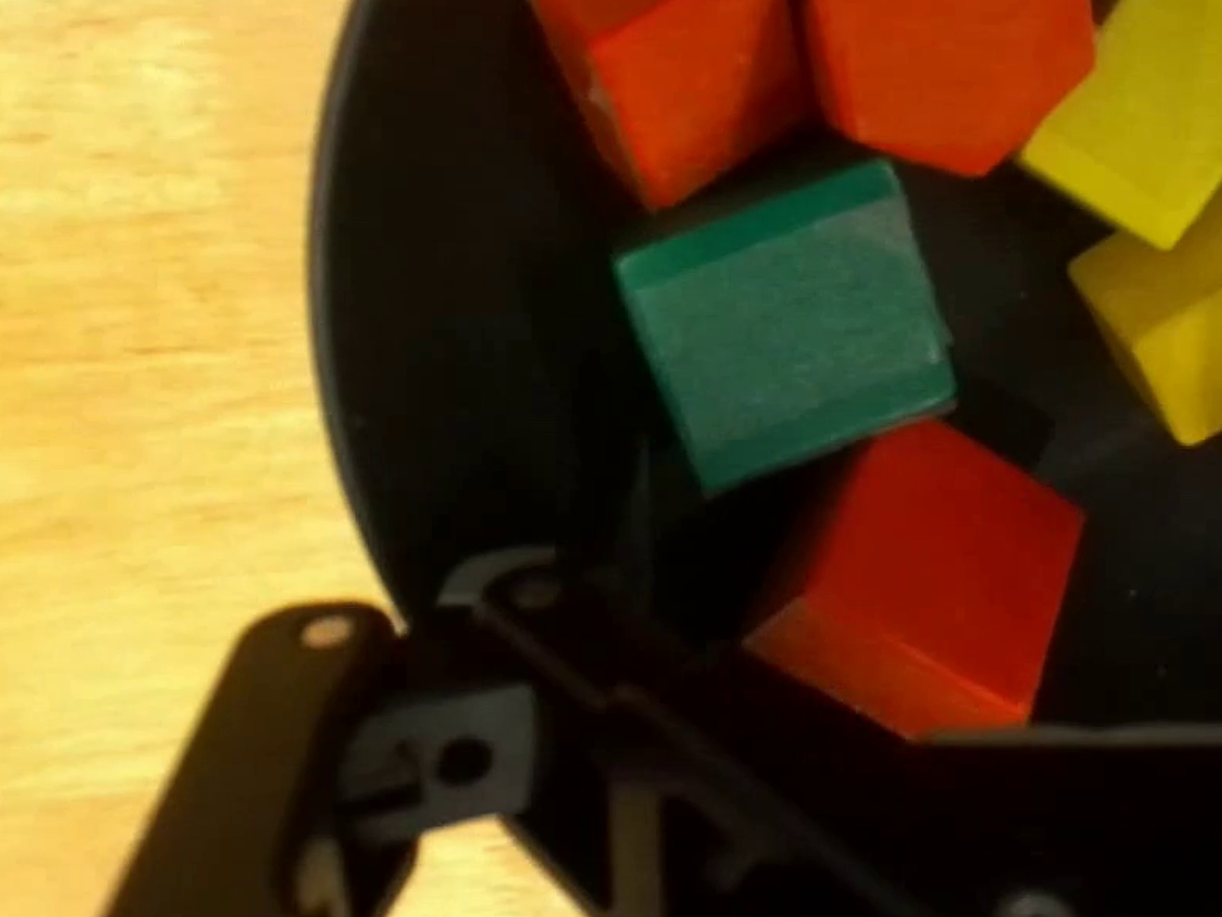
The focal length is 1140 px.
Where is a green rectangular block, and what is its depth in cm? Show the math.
Location: (786, 332)
Opposite edges: (649, 370), (926, 268)
Size in the image = sqrt((926 - 649)^2 + (370 - 268)^2) = 295 px
True size: about 3.9 cm
Distance = focal length * true size / size in the image = 1140 * 3.9 / 295 = 15.1 cm
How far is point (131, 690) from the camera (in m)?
0.20
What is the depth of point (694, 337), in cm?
15.0
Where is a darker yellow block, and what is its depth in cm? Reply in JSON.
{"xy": [1214, 322], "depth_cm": 16.9}
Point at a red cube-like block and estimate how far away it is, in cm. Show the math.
Location: (957, 565)
Opposite edges: (811, 522), (1047, 645)
Size in the image = sqrt((1047 - 811)^2 + (645 - 522)^2) = 266 px
True size: about 3.8 cm
Distance = focal length * true size / size in the image = 1140 * 3.8 / 266 = 16.3 cm
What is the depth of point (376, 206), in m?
0.12
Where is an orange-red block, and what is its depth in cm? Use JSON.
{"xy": [677, 52], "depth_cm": 14.1}
